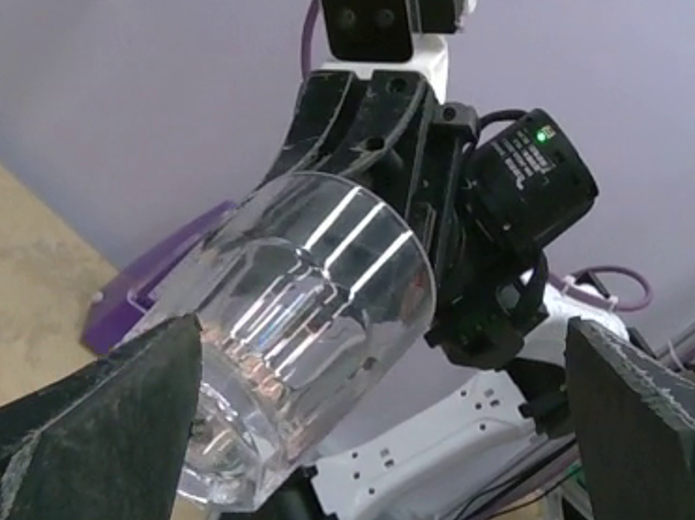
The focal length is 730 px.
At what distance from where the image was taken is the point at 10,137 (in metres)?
0.897

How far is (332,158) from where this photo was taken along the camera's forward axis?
0.857ft

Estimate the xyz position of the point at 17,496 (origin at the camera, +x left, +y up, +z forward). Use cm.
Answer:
(3.6, -2.6, 8.5)

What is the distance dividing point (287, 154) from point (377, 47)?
7.8cm

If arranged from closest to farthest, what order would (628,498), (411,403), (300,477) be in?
(628,498), (300,477), (411,403)

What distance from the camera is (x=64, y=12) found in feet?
2.736

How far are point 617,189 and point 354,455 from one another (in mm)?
411

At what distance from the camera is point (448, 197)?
0.292 metres

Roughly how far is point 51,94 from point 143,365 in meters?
0.839

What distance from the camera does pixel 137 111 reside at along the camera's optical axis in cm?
86.2

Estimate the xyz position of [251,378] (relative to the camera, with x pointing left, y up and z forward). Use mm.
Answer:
(20, -25, 158)

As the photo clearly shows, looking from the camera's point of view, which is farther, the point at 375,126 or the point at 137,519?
the point at 375,126

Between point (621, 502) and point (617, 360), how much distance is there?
0.021m

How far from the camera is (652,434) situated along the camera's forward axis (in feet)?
0.302

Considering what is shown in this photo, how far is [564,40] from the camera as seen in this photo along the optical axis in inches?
29.67

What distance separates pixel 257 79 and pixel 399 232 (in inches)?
26.68

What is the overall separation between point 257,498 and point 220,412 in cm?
2.4

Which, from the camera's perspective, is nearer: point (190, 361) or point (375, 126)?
point (190, 361)

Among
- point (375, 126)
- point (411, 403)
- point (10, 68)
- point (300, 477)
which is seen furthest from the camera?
point (411, 403)

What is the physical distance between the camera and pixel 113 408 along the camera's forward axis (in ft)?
0.359

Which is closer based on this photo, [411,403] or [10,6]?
[10,6]

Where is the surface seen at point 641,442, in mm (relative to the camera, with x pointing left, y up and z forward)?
(-40, -25, 97)

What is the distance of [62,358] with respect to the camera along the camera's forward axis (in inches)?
29.93
